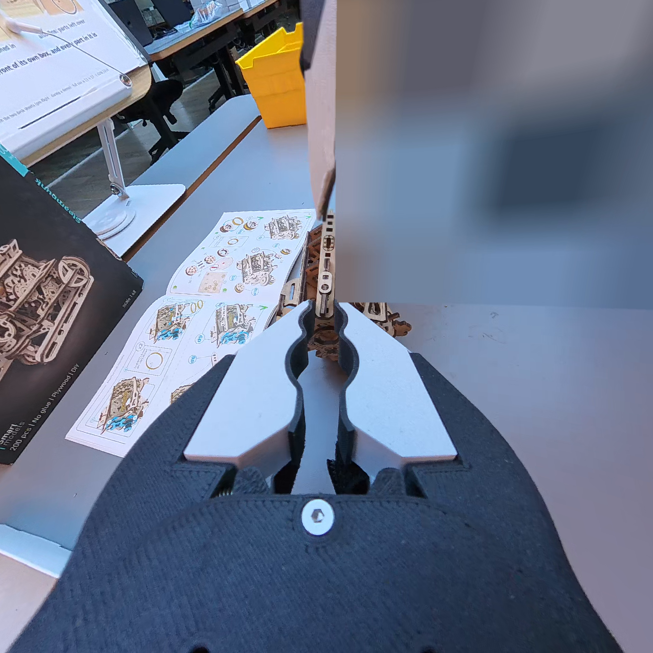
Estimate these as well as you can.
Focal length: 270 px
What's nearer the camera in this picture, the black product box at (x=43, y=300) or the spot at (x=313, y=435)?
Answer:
The spot at (x=313, y=435).
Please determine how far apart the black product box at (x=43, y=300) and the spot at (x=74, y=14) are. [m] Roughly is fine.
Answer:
~0.34 meters.
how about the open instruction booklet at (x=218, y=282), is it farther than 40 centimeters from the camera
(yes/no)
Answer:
No.
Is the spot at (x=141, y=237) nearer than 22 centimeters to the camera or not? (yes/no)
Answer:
No.
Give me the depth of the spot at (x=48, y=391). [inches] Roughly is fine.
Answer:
~9 inches.
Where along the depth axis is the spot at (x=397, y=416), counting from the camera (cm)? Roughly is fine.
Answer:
~7 centimeters.
